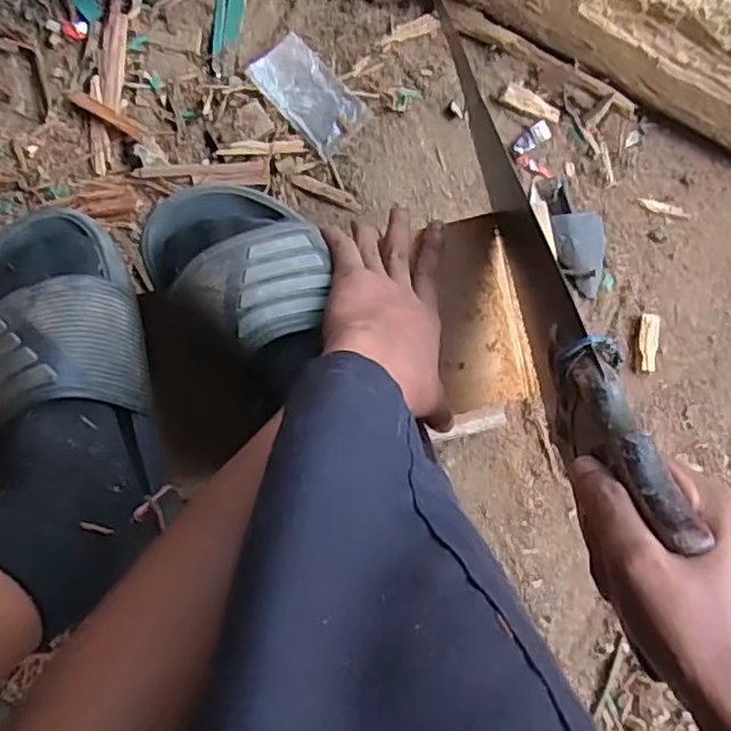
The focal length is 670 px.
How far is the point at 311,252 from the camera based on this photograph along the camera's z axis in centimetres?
40.3

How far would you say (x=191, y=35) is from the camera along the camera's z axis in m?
0.584

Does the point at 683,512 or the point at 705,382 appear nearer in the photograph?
the point at 683,512

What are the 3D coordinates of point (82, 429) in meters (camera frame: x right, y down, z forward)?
(-0.155, 0.035, 0.367)

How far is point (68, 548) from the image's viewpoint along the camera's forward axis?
1.072ft

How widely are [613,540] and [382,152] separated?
0.391 m

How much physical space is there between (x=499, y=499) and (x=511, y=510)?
0.042 feet

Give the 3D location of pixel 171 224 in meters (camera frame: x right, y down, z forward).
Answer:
(-0.122, -0.088, 0.421)

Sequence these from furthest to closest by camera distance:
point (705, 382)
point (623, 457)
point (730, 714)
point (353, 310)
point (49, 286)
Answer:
point (705, 382)
point (49, 286)
point (353, 310)
point (623, 457)
point (730, 714)

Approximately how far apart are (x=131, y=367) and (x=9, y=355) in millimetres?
67

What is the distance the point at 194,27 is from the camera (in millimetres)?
584

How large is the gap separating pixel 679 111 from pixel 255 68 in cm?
35.0

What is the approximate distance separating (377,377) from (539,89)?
43.2 centimetres

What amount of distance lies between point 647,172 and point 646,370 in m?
0.167

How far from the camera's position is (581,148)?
0.565 meters

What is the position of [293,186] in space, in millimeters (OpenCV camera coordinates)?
(-60, -150, 561)

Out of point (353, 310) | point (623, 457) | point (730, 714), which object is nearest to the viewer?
point (730, 714)

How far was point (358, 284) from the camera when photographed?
380mm

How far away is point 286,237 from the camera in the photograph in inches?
15.91

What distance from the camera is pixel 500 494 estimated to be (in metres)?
0.532

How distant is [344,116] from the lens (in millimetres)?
566

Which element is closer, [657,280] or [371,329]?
[371,329]

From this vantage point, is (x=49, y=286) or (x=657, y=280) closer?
(x=49, y=286)
